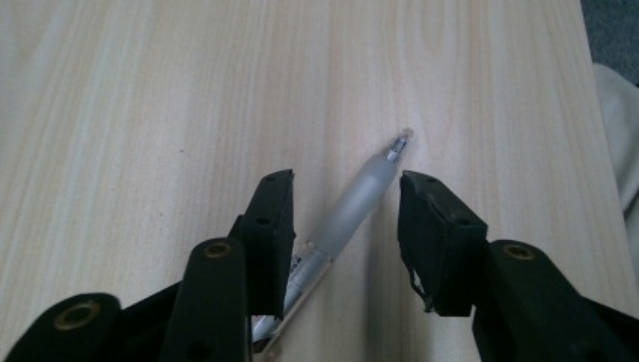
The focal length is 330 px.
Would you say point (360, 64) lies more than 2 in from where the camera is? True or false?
true
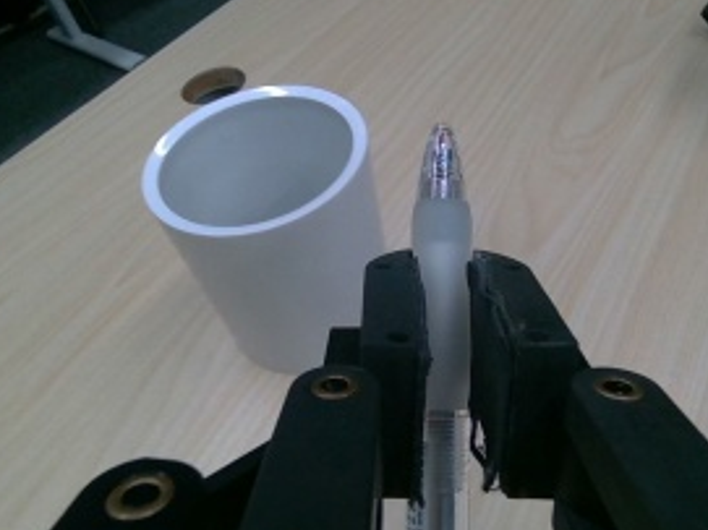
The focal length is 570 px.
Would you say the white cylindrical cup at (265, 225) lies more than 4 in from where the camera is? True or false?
true
